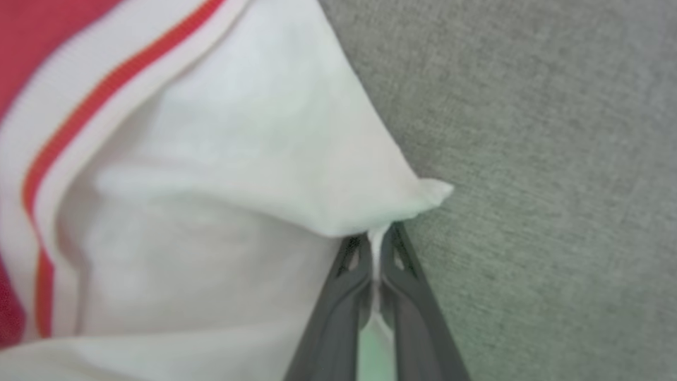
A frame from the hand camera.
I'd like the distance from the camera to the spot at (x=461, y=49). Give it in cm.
8.5
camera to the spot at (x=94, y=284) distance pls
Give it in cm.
9.0
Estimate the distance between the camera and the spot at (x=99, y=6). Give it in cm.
7.7
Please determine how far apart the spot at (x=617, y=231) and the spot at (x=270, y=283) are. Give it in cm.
10.2
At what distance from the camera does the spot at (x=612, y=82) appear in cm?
8.9
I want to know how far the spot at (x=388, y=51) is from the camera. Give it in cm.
8.5
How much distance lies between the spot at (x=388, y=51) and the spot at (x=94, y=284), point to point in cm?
9.4
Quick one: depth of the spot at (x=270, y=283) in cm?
9.0
